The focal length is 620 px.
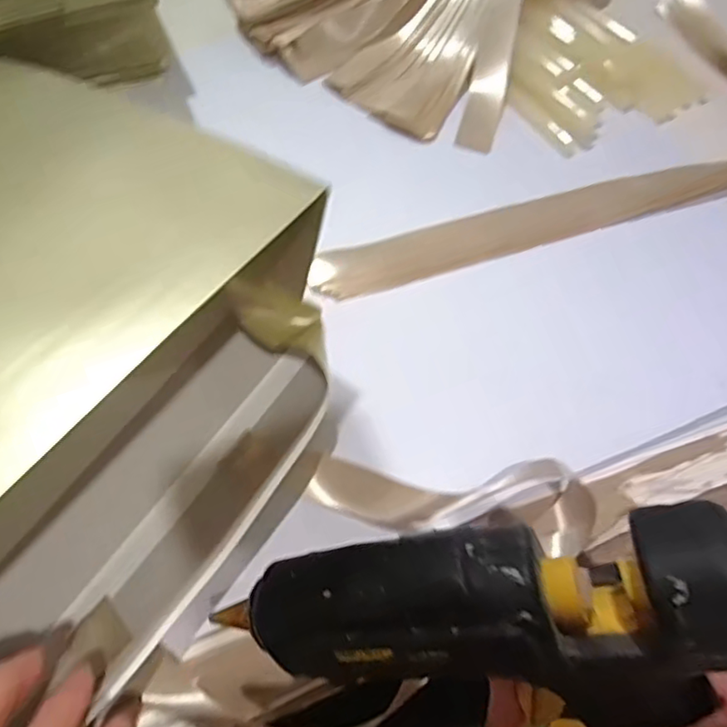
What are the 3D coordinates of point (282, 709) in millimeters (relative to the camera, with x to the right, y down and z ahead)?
(-39, 156, 282)

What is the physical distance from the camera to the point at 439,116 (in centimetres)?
46.3

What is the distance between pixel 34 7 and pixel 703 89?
1.655 ft

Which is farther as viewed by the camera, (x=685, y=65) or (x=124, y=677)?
(x=685, y=65)

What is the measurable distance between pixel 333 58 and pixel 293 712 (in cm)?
44.0

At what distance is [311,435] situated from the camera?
0.321m

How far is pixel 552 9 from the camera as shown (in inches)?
20.06

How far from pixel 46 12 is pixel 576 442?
1.387ft

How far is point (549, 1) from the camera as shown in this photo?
513 millimetres

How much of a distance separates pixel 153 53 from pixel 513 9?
0.914ft

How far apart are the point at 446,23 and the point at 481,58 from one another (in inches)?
1.57

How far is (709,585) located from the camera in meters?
0.173

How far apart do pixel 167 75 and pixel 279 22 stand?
0.323ft

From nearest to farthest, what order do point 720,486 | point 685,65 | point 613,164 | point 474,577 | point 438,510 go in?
1. point 474,577
2. point 438,510
3. point 720,486
4. point 613,164
5. point 685,65

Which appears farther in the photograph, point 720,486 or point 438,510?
point 720,486

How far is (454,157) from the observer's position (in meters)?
0.468

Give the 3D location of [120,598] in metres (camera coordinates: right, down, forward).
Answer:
(-0.118, 0.112, 0.285)

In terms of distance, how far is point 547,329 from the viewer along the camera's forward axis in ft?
1.286

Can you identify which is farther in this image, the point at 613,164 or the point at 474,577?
the point at 613,164

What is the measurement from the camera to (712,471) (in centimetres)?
36.7

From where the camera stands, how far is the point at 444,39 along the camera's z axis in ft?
1.586

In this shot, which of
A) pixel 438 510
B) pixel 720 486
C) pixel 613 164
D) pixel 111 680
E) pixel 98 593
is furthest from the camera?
pixel 613 164

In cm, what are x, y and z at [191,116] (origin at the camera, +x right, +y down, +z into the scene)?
(-13.2, -18.8, 45.1)
